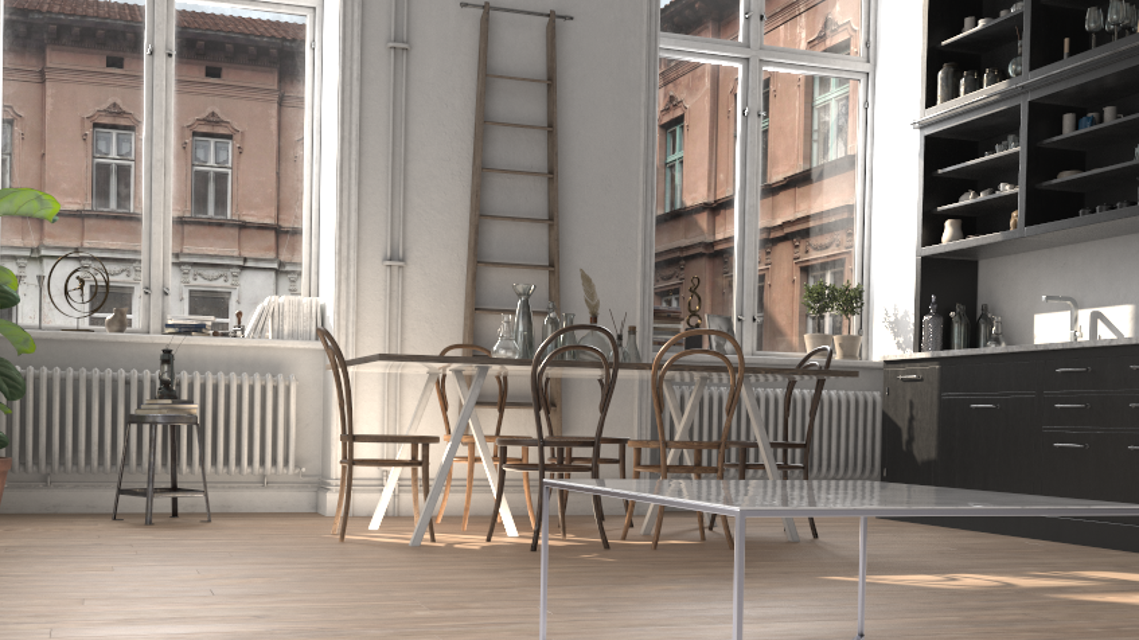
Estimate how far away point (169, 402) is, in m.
5.880
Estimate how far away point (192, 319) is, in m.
6.447
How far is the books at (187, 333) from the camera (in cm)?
644.6
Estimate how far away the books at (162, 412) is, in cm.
588.7
